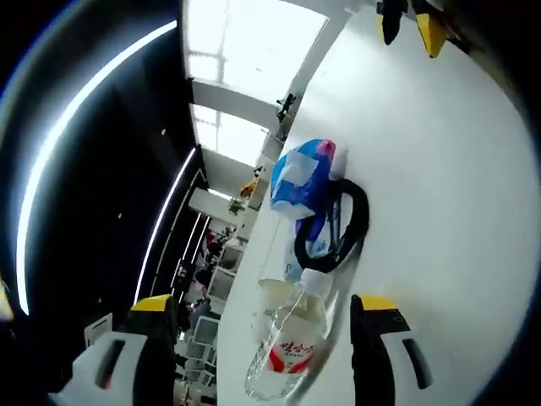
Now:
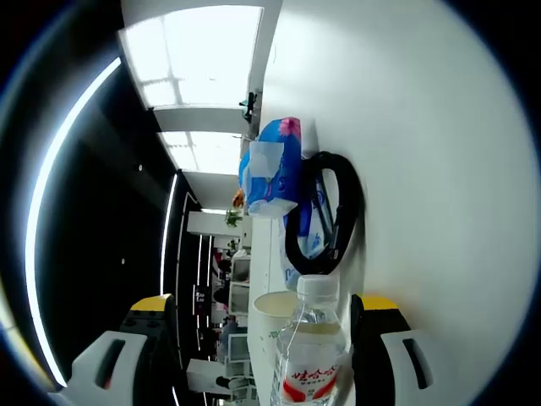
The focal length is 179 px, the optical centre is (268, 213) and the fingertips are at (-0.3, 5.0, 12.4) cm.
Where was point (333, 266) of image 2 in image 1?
[332, 268]
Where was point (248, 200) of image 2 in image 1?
[274, 198]
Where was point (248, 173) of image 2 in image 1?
[282, 176]
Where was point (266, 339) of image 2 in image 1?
[259, 315]
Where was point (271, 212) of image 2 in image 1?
[290, 214]
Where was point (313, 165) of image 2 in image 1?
[336, 187]
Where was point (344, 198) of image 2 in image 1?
[354, 220]
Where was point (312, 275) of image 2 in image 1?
[315, 271]
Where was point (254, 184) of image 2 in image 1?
[283, 186]
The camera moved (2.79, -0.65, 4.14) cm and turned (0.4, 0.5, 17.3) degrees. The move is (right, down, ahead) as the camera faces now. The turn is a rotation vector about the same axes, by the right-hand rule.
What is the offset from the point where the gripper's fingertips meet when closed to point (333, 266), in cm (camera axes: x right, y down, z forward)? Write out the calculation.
Match in image 1: (332, 268)
Lens distortion: small
Corrected for the turn = (332, 268) rotated by (-0.4, -0.5, -17.3) degrees = (344, 248)
Disparity in y = 248 - 266 = -18 px
Pixels from centre = 248 - 213 = 35 px
Depth = (focal length * move down - pixels from centre * move ahead) / disparity = (179 * (-0.65) - 35 * 4.14) / (-18) = (-116.35 - 144.9) / (-18) = -261.25 / (-18) = 14.5 cm
Right of the camera ≈ 5.7 cm
Down from the camera ≈ 4.6 cm
From the fingertips = (right, down, depth) - fingertips = (5.7, 4.6, 14.5) - (-0.3, 5.0, 12.4) = (6.0, -0.4, 2.1) cm
Would closing now pinch that exact spot? no
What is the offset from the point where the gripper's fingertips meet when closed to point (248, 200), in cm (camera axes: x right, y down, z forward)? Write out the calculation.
Match in image 1: (274, 198)
Lens distortion: small
Corrected for the turn = (274, 198) rotated by (-0.4, -0.5, -17.3) degrees = (268, 198)
Disparity in x = 268 - 248 = 20 px
Pixels from centre = 268 - 268 = 0 px
Depth = (focal length * move right - pixels from centre * move ahead) / disparity = (179 * 2.79 - 0 * 4.14) / 20 = (499.41 - 0) / 20 = 499.41 / 20 = 25.0 cm
Right of the camera = (x - centre x) * depth / focal length = (248 - 268) * 25.0 / 179 = -2.8 cm
Down from the camera = (y - centre y) * depth / focal length = (200 - 213) * 25.0 / 179 = -1.8 cm
From the fingertips = (right, down, depth) - fingertips = (-2.8, -1.8, 25.0) - (-0.3, 5.0, 12.4) = (-2.5, -6.8, 12.6) cm
Would closing now pinch that exact spot? no
